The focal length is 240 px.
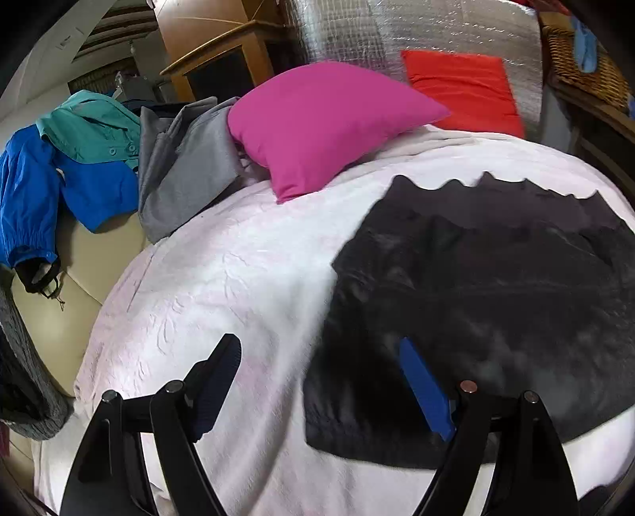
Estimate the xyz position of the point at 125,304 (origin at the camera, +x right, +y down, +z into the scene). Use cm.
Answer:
(-35.2, 5.9, 34.4)

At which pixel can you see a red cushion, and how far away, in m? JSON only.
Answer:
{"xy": [464, 87], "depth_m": 0.519}

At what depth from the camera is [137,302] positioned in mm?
340

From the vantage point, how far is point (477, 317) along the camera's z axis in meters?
0.136

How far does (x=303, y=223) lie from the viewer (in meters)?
0.340

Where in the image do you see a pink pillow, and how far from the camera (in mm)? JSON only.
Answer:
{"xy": [317, 127], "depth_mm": 367}

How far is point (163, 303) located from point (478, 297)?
0.390m

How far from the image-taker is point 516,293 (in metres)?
0.132

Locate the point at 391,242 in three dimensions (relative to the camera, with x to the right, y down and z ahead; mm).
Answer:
(67, -27, 213)

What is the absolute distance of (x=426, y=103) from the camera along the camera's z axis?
37.2cm

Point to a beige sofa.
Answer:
(79, 286)

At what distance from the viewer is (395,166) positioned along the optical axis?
40.4 centimetres

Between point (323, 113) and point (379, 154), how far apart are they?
15.2 centimetres

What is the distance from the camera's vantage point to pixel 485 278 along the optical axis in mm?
154

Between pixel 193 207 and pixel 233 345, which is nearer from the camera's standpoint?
pixel 233 345

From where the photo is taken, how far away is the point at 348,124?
1.181ft

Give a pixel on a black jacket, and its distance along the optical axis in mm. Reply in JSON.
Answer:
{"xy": [495, 298], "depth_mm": 139}

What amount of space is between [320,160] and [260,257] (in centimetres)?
19.3

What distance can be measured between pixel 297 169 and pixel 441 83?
26.13 inches

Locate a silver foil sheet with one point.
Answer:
(417, 35)

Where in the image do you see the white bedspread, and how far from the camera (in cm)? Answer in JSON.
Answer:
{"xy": [206, 286], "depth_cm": 31.2}

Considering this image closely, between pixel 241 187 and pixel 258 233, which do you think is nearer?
pixel 258 233

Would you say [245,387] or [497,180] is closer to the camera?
[245,387]
